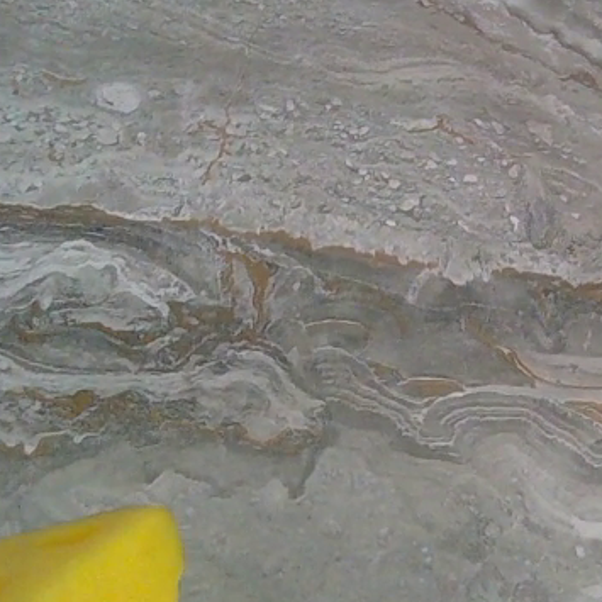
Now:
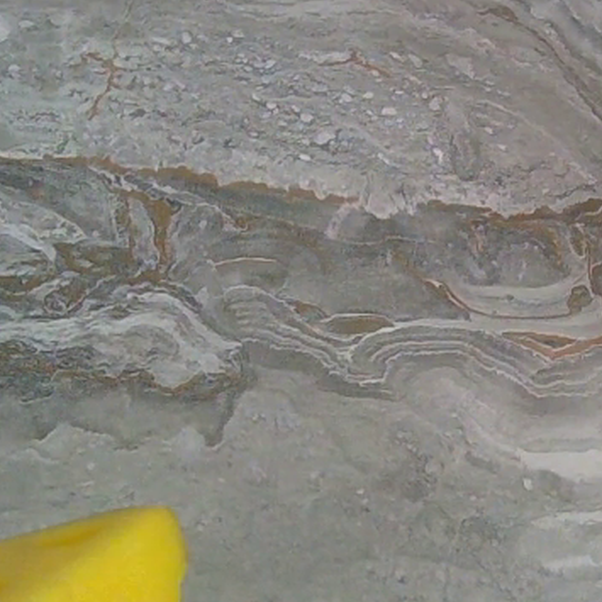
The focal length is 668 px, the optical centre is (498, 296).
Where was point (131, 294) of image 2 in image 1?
[231, 351]
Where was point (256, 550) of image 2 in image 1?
[329, 599]
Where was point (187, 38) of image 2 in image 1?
[291, 105]
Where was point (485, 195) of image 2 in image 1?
[557, 264]
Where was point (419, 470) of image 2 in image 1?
[480, 532]
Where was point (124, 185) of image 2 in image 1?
[230, 247]
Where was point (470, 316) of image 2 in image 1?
[535, 383]
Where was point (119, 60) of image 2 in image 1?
[231, 127]
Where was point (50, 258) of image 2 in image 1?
[163, 315]
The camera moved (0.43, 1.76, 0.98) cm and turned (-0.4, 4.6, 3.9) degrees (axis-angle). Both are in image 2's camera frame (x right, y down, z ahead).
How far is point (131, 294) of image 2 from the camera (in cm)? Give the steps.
Match in image 1: (231, 351)
Lens distortion: small
With the camera's turn undone = (231, 351) rotated by (0.4, -4.6, -3.9) degrees = (171, 369)
Parallax in y = 369 − 294 = 75 px
Pixels from centre = 369 − 296 = 73 px
Depth = (focal length × move down − pixels from centre × move ahead) ÷ parallax = (668 × 1.76 − 73 × 0.98) ÷ 75 = (1175.68 − 71.54) ÷ 75 = 1104.14 ÷ 75 = 14.7 cm
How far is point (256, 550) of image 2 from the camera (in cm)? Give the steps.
Match in image 1: (329, 599)
Lens distortion: small
With the camera's turn undone = (329, 599) rotated by (0.4, -4.6, -3.9) degrees = (293, 613)
Parallax in y = 613 − 550 = 63 px
Pixels from centre = 613 − 296 = 317 px
Depth = (focal length × move down − pixels from centre × move ahead) ÷ parallax = (668 × 1.76 − 317 × 0.98) ÷ 63 = (1175.68 − 310.66) ÷ 63 = 865.02 ÷ 63 = 13.7 cm
